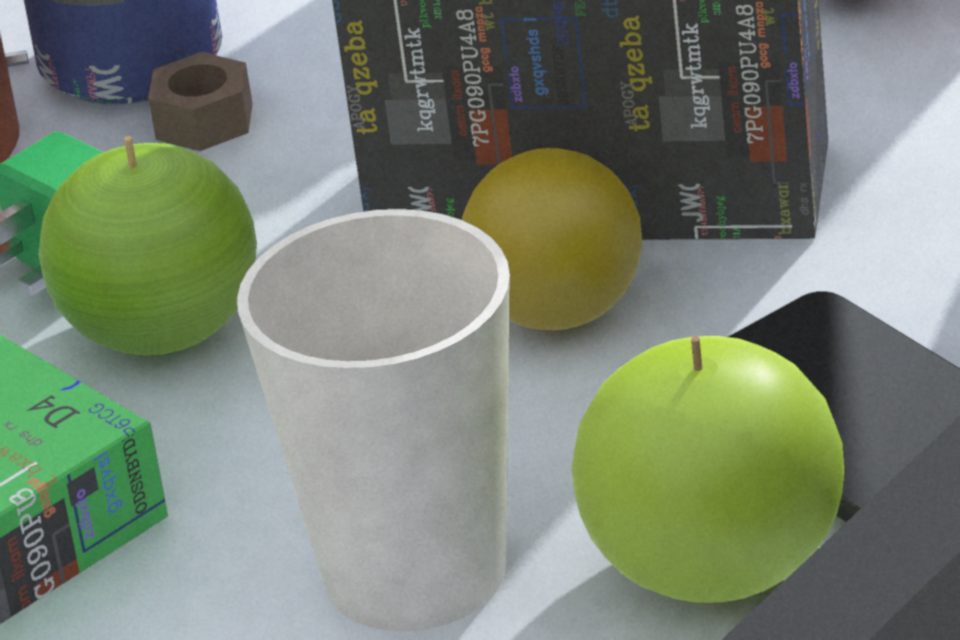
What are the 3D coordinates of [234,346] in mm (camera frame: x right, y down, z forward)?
(-78, 8, 1343)

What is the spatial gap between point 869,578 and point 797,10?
2.102 ft

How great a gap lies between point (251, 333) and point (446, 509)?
0.076 meters

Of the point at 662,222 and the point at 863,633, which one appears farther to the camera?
the point at 662,222

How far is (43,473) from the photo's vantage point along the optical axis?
1236 mm

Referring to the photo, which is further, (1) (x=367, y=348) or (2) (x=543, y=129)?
(2) (x=543, y=129)

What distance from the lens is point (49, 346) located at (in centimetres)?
135.4

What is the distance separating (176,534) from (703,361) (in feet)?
0.590

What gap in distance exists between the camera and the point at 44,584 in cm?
124.6

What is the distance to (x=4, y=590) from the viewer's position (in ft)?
4.053

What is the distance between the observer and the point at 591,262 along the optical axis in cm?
129.8

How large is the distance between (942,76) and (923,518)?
748 mm

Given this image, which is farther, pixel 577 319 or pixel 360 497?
pixel 577 319

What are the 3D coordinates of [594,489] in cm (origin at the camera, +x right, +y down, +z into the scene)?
(3.2, 4.7, 118.7)

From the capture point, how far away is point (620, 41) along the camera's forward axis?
132.3cm

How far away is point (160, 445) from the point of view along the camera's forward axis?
130.4cm

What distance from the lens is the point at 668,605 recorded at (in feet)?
3.986
